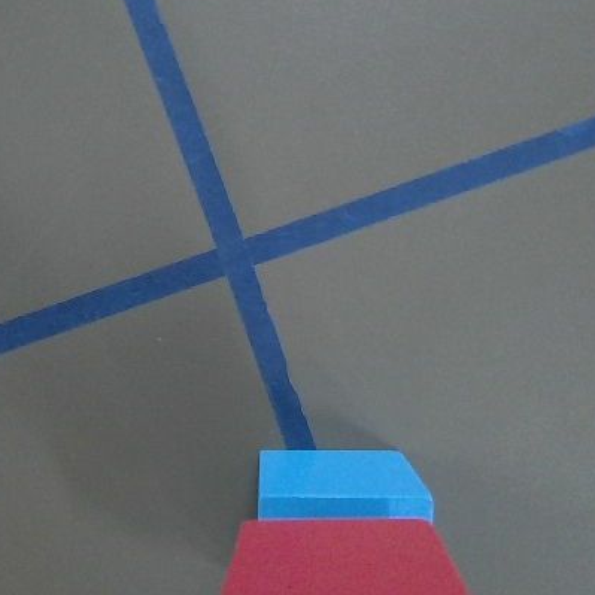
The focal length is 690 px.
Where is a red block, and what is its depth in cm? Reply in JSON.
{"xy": [307, 580], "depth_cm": 13.9}
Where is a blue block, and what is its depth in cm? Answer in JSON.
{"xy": [303, 483], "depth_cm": 20.2}
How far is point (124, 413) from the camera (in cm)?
24.2
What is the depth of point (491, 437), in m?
0.246
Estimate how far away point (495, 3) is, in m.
0.239
